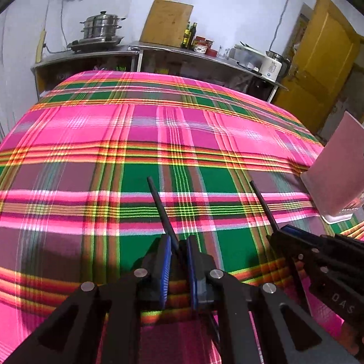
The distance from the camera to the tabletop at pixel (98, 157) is 0.16 meters.
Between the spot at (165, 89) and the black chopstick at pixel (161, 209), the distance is 0.29 meters.
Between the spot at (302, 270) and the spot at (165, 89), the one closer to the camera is the spot at (302, 270).
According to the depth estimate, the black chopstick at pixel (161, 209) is 0.14 meters from the camera.
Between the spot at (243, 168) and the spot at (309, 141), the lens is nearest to the spot at (243, 168).
